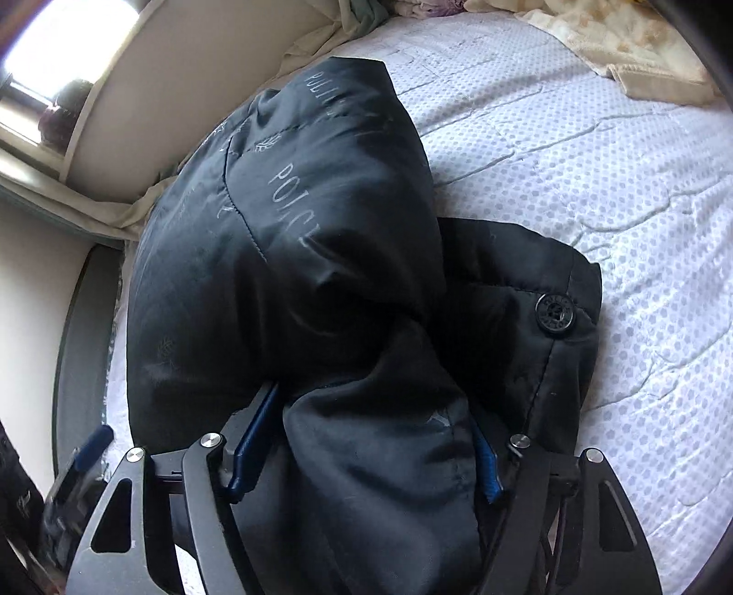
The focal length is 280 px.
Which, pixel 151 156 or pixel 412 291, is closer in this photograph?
pixel 412 291

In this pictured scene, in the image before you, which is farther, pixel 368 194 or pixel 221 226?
pixel 221 226

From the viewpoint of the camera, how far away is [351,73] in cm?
10.9

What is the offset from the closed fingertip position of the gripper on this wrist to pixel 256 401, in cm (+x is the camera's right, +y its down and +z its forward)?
(-3.9, -0.5, -3.7)

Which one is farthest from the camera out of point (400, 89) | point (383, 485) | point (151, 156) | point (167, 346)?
point (151, 156)

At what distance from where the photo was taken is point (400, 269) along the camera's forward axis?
0.08 m

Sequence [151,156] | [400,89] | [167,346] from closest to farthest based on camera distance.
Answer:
1. [167,346]
2. [400,89]
3. [151,156]

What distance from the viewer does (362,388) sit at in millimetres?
78

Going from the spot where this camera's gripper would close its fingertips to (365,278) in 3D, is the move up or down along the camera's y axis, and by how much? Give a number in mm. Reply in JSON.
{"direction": "up", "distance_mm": 46}

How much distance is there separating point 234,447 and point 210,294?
6.1 cm

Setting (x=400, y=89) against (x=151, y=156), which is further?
(x=151, y=156)

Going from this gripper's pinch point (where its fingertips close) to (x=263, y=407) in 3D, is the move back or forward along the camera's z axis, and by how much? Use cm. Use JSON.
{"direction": "back", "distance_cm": 4.1}

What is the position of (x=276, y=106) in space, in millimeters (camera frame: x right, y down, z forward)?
(-49, -116, 124)

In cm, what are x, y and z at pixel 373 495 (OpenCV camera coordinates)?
(0.3, 4.8, 6.4)

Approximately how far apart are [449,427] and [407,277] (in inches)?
1.78

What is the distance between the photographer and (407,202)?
8.3 centimetres

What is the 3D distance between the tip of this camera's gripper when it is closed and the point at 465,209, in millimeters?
112

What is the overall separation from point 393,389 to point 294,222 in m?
0.06

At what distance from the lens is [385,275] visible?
3.14 inches

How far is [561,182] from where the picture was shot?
4.58 inches

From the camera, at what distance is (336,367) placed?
3.51 inches

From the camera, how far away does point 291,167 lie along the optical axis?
0.309 feet

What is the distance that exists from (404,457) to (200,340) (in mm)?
93

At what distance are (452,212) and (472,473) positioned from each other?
5.27 inches

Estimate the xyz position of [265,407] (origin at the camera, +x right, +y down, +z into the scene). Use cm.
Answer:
(-3.3, 3.2, 8.9)

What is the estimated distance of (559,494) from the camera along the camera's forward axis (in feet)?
0.17

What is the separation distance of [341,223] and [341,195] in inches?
0.41
